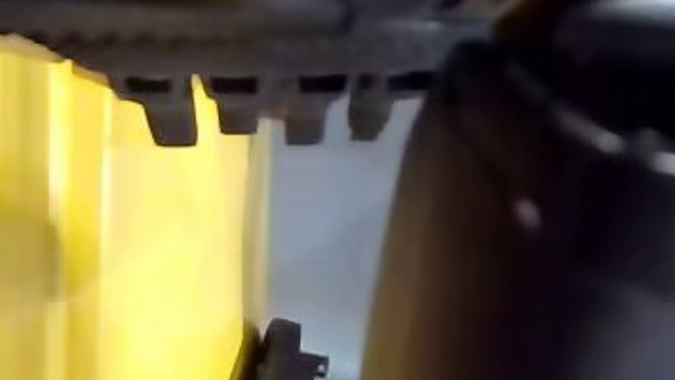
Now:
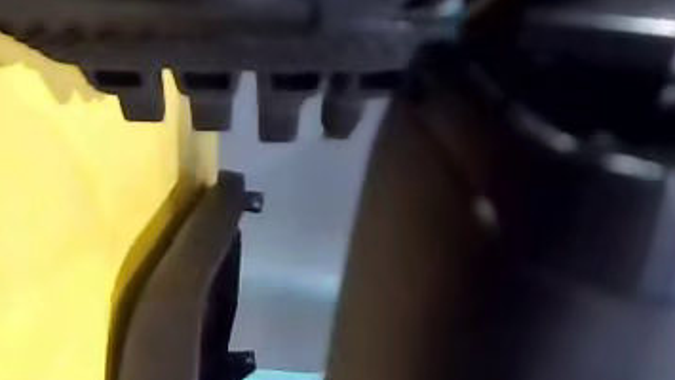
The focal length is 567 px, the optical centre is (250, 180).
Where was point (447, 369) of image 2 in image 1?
on the gripper
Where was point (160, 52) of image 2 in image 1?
on the gripper
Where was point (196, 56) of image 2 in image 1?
on the gripper
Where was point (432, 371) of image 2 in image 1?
on the gripper
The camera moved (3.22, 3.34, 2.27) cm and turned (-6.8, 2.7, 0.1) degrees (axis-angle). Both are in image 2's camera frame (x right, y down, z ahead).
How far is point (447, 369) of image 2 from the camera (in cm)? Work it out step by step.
In image 1: it moves with the camera, so can't triangulate
Estimated depth ≈ 5.4 cm
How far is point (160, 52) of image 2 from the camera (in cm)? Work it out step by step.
In image 1: it moves with the camera, so can't triangulate
Estimated depth ≈ 7.0 cm
